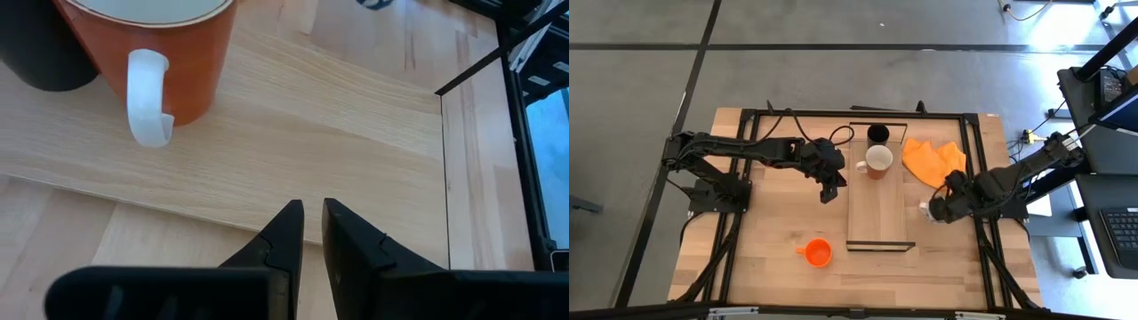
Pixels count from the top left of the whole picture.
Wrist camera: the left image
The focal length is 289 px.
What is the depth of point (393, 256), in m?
0.063
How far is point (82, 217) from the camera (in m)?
0.234
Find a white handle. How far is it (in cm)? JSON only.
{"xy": [147, 98], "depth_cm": 13.4}
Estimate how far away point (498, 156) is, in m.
0.400
